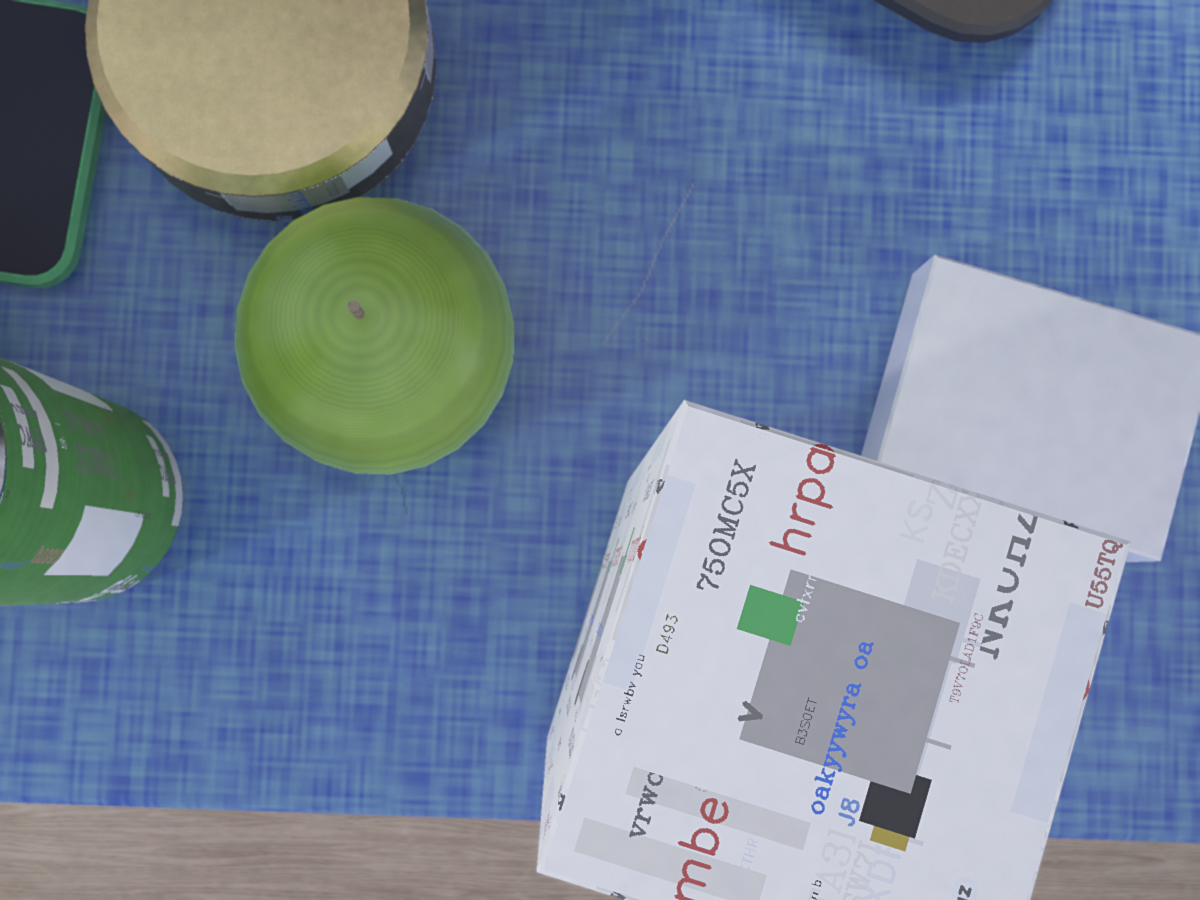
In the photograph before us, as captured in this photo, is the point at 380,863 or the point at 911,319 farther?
the point at 380,863

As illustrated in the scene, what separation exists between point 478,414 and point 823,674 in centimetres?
16.3

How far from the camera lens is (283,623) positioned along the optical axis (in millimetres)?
393

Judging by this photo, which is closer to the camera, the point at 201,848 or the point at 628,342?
the point at 628,342

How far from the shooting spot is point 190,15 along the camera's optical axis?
0.37 meters

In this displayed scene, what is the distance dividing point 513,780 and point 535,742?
0.037 ft

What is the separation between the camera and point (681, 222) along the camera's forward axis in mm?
405

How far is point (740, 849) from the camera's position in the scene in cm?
21.1

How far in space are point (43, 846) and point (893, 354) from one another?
109.7 centimetres

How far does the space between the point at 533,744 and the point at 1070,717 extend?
0.660ft

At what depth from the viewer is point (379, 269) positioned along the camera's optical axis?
1.115 ft

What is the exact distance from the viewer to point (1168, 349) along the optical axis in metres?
0.38

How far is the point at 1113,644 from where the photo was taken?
1.307 ft

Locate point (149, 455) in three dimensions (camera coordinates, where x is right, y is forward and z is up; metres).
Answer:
(-0.110, 0.365, -0.001)

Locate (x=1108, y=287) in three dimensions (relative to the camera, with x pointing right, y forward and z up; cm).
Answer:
(13.8, 40.7, 4.4)

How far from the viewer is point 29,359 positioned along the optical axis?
39.7 cm

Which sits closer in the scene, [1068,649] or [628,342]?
[1068,649]
